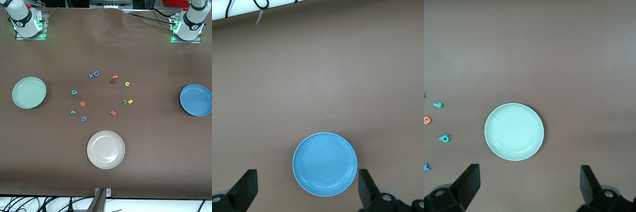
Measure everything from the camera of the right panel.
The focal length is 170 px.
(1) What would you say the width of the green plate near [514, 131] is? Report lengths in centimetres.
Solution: That'd be about 19.8 cm.
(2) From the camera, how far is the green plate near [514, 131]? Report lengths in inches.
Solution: I'd estimate 23.1 in.
